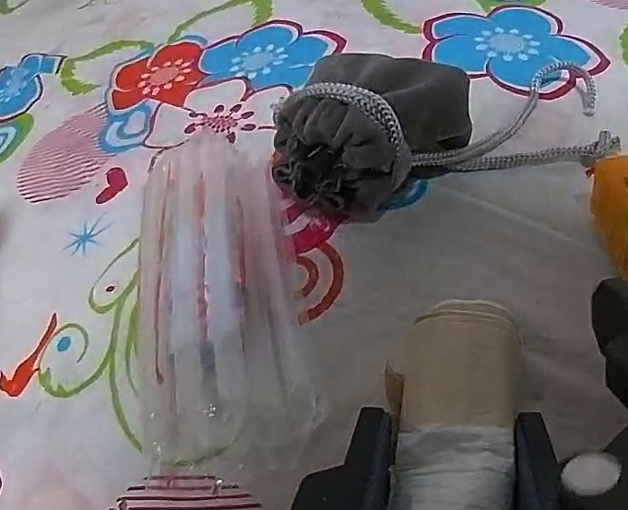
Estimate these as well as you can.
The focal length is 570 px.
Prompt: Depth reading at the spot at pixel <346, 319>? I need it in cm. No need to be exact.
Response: 15 cm

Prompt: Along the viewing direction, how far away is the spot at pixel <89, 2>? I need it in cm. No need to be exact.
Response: 38 cm

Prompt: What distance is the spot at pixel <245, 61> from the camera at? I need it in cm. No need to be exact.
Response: 26 cm

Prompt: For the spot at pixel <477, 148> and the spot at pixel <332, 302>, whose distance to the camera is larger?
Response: the spot at pixel <477, 148>

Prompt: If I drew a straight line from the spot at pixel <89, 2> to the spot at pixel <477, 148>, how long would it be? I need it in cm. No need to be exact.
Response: 34 cm

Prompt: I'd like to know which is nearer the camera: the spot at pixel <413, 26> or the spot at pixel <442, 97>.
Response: the spot at pixel <442, 97>

